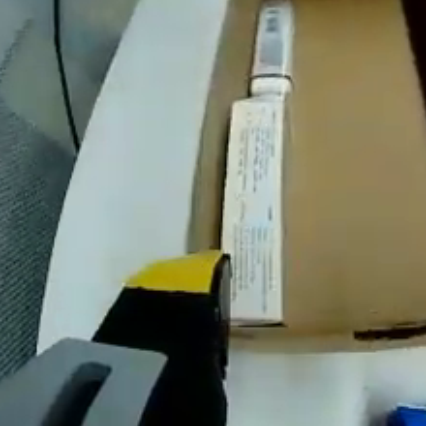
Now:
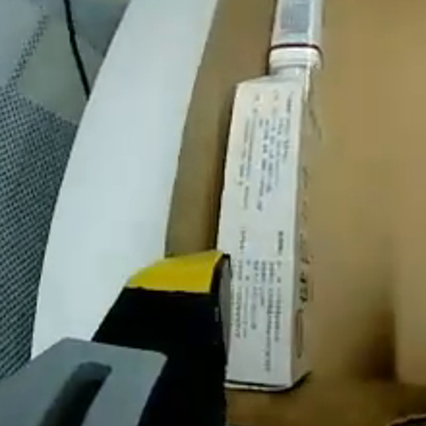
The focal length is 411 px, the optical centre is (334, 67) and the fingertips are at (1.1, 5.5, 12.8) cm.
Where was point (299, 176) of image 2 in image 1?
[282, 170]
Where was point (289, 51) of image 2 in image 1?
[267, 80]
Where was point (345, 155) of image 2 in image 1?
[313, 163]
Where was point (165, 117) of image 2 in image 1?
[169, 129]
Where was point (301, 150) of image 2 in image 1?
[283, 151]
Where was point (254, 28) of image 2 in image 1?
[241, 60]
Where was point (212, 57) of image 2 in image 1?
[217, 81]
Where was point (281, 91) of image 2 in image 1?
[267, 108]
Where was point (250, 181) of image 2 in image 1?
[247, 170]
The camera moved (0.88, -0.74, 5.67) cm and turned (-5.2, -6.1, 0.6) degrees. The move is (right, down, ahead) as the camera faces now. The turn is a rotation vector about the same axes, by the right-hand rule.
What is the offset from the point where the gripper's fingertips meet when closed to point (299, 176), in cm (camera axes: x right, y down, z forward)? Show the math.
Match in image 1: (282, 170)
Lens distortion: small
With the camera's turn undone = (282, 170) rotated by (5.2, 6.1, -0.6) degrees = (327, 131)
Parallax in y = 131 - 176 = -45 px
Pixels from centre = 131 - 67 = 64 px
Depth = (focal length × move down - pixels from centre × move ahead) / parallax = (411 × (-0.74) - 64 × 5.67) / (-45) = (-304.14 - 362.88) / (-45) = -667.02 / (-45) = 14.8 cm
Right of the camera = (x - centre x) × depth / focal length = (299 - 334) × 14.8 / 411 = -1.3 cm
Down from the camera = (y - centre y) × depth / focal length = (176 - 67) × 14.8 / 411 = 3.9 cm
From the fingertips = (right, down, depth) - fingertips = (-1.3, 3.9, 14.8) - (1.1, 5.5, 12.8) = (-2.4, -1.6, 2.0) cm
Between the fingers? no
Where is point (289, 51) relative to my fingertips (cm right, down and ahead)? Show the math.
Match in image 1: (267, 80)
Lens distortion: small
With the camera's turn undone = (267, 80) rotated by (5.2, 6.1, -0.6) degrees = (311, 43)
Parallax in x = 311 - 289 = 22 px
Pixels from centre = 311 - 334 = -23 px
Depth = (focal length × move right - pixels from centre × move ahead) / parallax = (411 × 0.88 - (-23) × 5.67) / 22 = (361.68 - (-130.41)) / 22 = 492.09 / 22 = 22.4 cm
Right of the camera = (x - centre x) × depth / focal length = (289 - 334) × 22.4 / 411 = -2.5 cm
Down from the camera = (y - centre y) × depth / focal length = (51 - 67) × 22.4 / 411 = -0.9 cm
From the fingertips = (right, down, depth) - fingertips = (-2.5, -0.9, 22.4) - (1.1, 5.5, 12.8) = (-3.6, -6.4, 9.6) cm
Between the fingers? no
